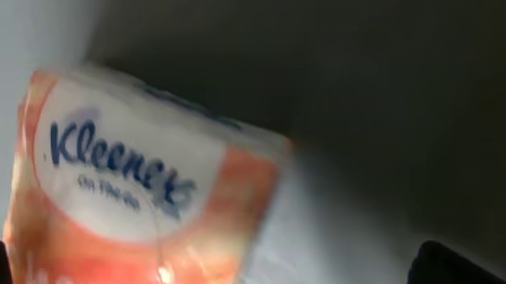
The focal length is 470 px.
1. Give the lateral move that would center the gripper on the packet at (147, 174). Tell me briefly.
About 1 centimetre left, I think.
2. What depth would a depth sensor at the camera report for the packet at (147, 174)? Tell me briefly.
Approximately 8 centimetres.
